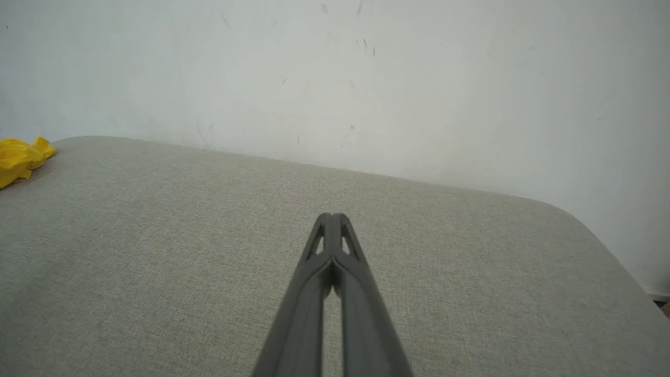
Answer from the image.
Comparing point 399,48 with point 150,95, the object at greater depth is point 150,95.
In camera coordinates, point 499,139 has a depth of twenty-one inches.
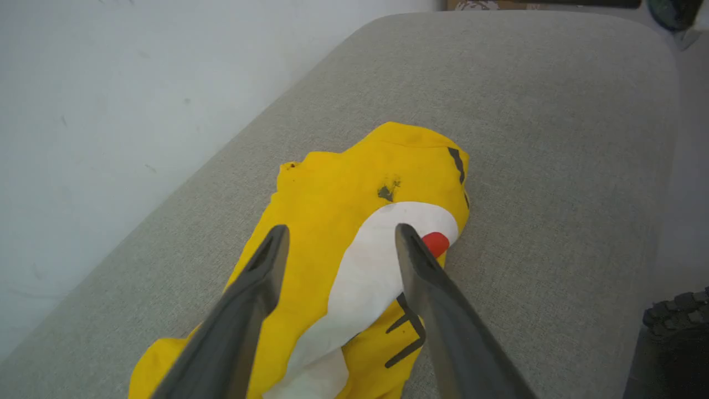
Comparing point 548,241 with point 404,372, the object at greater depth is point 548,241.
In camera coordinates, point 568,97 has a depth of twelve inches.
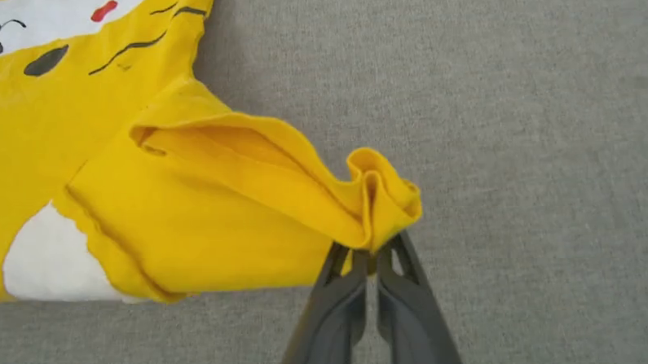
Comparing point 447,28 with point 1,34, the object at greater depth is point 1,34.
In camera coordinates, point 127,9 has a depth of eleven inches.
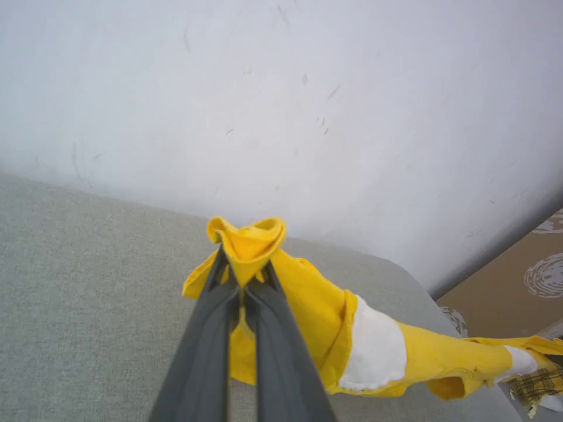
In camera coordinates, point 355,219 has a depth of thirty-one inches.
